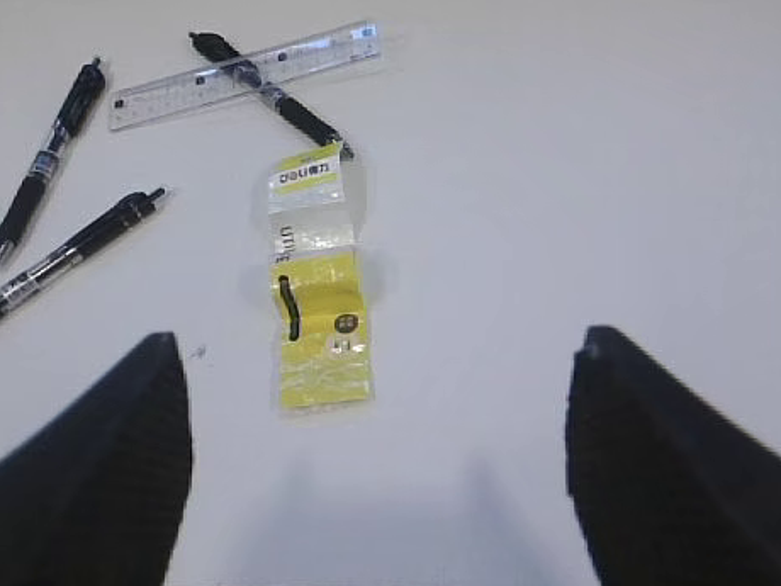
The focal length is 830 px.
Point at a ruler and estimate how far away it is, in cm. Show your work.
Position in the image: (182, 92)
Endpoints: (110, 116), (379, 38)
Apparent span = sqrt((379 - 110)^2 + (116 - 38)^2) = 280 px
True span: about 16.1 cm
Depth = focal length * true span / apparent span = 830 * 16.1 / 280 = 47.7 cm
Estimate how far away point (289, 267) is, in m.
0.374
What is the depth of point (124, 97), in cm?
48.8
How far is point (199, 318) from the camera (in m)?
0.391
